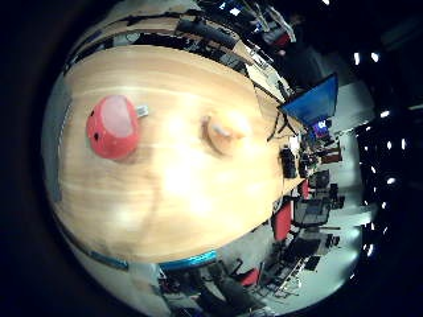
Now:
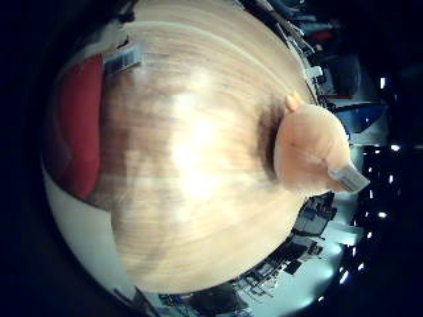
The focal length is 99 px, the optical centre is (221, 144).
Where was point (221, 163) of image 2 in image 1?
[185, 140]
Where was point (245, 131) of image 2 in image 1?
[194, 129]
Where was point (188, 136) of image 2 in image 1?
[173, 132]
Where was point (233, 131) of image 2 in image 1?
[189, 129]
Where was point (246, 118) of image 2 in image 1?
[194, 124]
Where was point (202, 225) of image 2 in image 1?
[179, 165]
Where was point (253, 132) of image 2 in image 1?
[198, 129]
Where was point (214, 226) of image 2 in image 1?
[185, 168]
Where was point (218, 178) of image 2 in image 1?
[184, 146]
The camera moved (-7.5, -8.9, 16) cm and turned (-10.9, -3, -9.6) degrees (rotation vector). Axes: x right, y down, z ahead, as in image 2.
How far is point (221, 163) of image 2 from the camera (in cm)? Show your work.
Same point in image 1: (185, 140)
Lens distortion: small
Without the rotation = (185, 140) rotated by (10.9, 3, 9.6) degrees = (192, 115)
Disparity in y = 115 − 163 = -48 px
Pixels from centre = 115 − 144 = -29 px
Depth = (focal length × move down − pixels from centre × move ahead) ÷ disparity = (99 × (-8.9) − (-29) × 16) ÷ (-48) = (-881.1 − (-464)) ÷ (-48) = -417.1 ÷ (-48) = 8.7 cm
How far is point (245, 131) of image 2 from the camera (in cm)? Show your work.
Same point in image 1: (194, 129)
Lens distortion: small
Without the rotation = (194, 129) rotated by (10.9, 3, 9.6) degrees = (203, 105)
Disparity in x = 203 − 245 = -42 px
Pixels from centre = 203 − 221 = -18 px
Depth = (focal length × move right − pixels from centre × move ahead) ÷ disparity = (99 × (-7.5) − (-18) × 16) ÷ (-42) = (-742.5 − (-288)) ÷ (-42) = -454.5 ÷ (-42) = 10.8 cm
